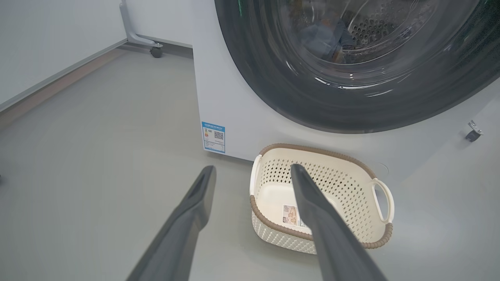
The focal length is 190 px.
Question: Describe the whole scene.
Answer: A white machine with a large round, dark-rimmed glass door stands at the top of the view, with a blue and white label near its lower corner. A cream perforated basket with a brown rim and light handles sits on the grey floor in front of it. Two dark gripper fingers extend up from the bottom edge, and a white wall or panel and a caster wheel are visible at the upper left.

Question: Grasp planning: width of the blue sticker at (213, 137)?
Answer: 6.1cm

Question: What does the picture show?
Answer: A robot gripper's two dark fingers reach toward a cream laundry basket on the floor in front of a white front-loading washing machine.

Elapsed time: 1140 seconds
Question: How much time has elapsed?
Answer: 1140 seconds have elapsed.

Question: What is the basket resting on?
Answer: It is resting on a smooth, pale grey floor.

Question: What depth does the camera see the blue sticker at (213, 137) at?
Answer: 53.3cm

